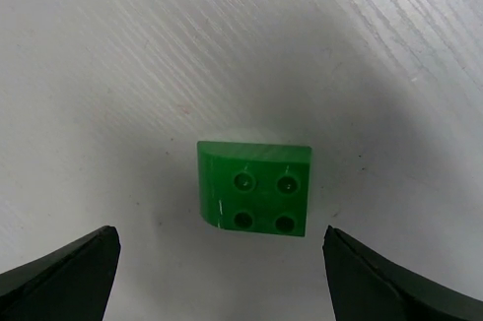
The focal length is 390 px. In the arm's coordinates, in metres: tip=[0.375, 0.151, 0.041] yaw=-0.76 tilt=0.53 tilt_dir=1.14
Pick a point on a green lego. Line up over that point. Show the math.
Green lego: at (252, 184)
Going straight down, the gripper lands at: (224, 227)
Error right in the image: about 0.011 m
Error up in the image: about 0.020 m
Image right, in the arm's axes = (cos(yaw), sin(yaw)) = (cos(-0.76), sin(-0.76)) = (0.725, -0.689)
Image up, in the arm's axes = (-sin(yaw), cos(yaw)) = (0.689, 0.725)
Move = error right * image right + error up * image up = 0.011 * (0.725, -0.689) + 0.020 * (0.689, 0.725) = (0.022, 0.007) m
Goal = tip + move = (0.375, 0.151) + (0.022, 0.007) = (0.397, 0.158) m
Distance to move = sqrt(0.022^2 + 0.007^2) = 0.023 m
Lined up before moving (within 0.02 m)? 0.023 >= 0.02, so no
